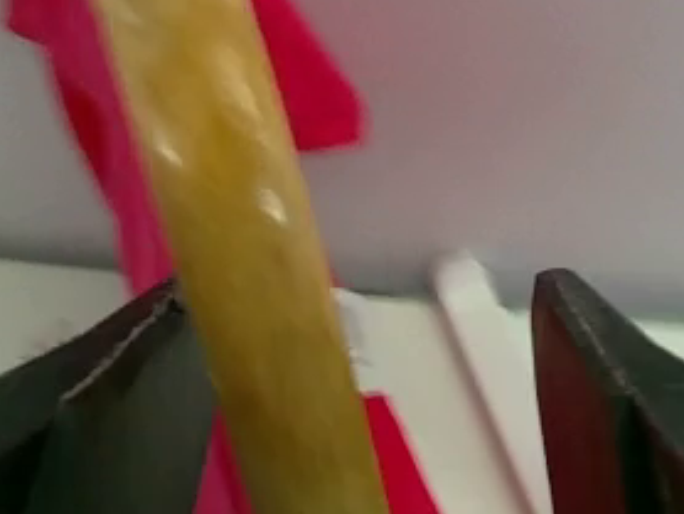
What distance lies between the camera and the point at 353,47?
41.5 centimetres

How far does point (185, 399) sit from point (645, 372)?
6.3 cm

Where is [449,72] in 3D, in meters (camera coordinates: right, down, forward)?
(0.047, -0.082, 0.420)

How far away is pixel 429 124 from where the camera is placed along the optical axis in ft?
1.484

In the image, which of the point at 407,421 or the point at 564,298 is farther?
the point at 407,421

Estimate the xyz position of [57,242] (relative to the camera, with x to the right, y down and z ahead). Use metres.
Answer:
(-0.164, -0.010, 0.574)

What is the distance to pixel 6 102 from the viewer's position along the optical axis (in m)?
0.471

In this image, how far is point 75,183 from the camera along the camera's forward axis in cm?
52.5

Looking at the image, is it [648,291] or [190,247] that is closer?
[190,247]

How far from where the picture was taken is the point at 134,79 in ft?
0.369

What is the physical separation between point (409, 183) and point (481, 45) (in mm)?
107

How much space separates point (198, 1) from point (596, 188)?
395 mm

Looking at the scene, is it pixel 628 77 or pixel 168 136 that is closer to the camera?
pixel 168 136

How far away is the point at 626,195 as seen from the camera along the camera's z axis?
0.480m

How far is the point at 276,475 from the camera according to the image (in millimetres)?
118

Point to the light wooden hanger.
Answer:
[234, 271]

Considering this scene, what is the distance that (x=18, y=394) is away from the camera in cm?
9.8

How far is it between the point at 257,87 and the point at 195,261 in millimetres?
22
